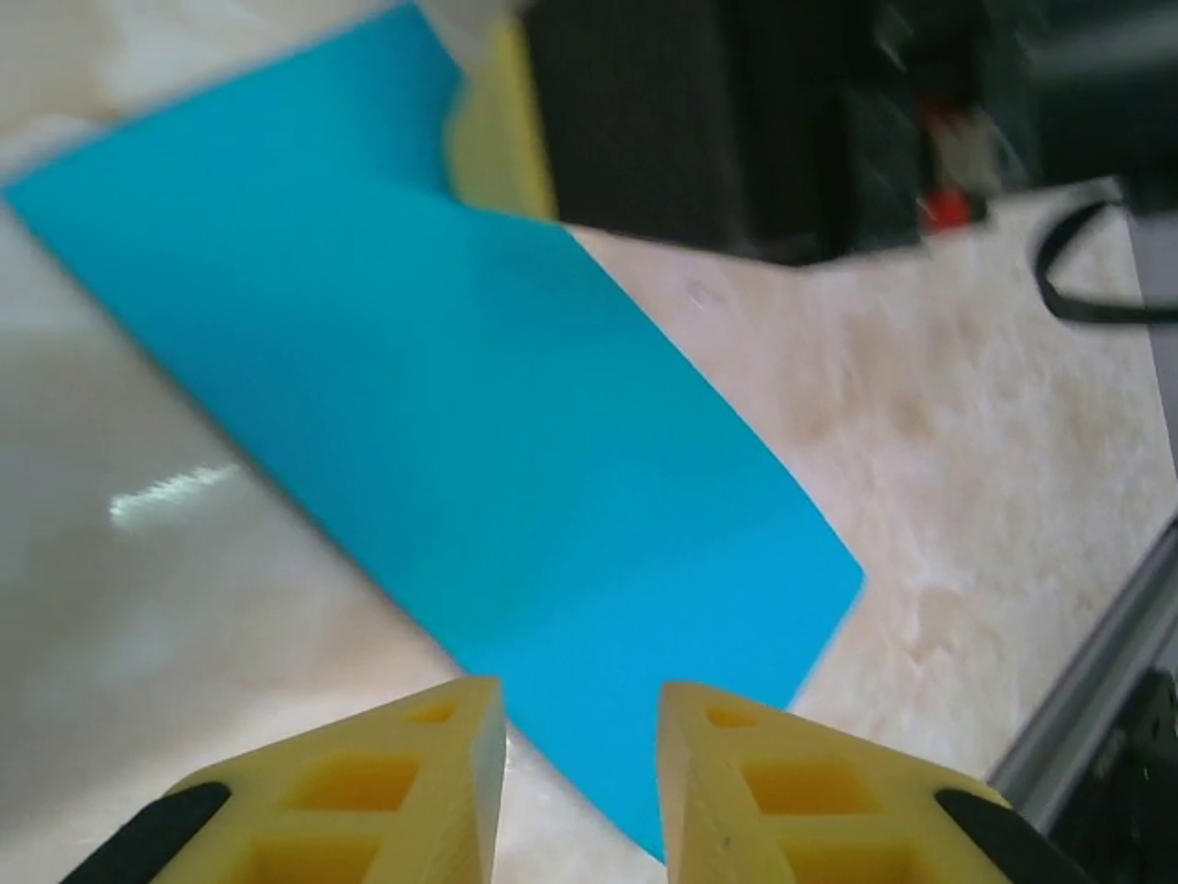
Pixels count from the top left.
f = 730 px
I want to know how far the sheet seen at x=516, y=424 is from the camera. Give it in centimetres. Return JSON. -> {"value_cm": 16.6}
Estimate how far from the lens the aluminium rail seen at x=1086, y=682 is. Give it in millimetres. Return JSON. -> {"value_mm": 362}
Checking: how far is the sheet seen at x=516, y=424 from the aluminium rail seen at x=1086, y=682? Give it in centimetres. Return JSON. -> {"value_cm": 35.8}
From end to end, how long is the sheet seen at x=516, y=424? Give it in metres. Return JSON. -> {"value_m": 0.208}
